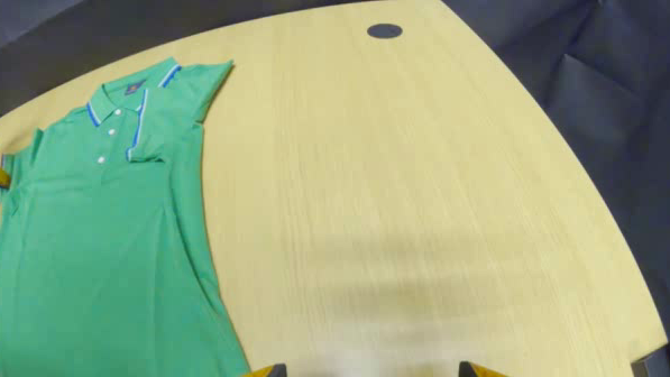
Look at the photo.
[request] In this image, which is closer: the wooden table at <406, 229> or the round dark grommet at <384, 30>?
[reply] wooden table
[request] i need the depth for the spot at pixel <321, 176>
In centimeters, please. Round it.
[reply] 34
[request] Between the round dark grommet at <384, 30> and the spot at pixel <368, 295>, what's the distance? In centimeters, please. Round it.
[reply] 46
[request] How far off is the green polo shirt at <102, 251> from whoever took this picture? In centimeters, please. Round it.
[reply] 30
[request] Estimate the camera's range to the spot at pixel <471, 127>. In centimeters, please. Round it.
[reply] 35
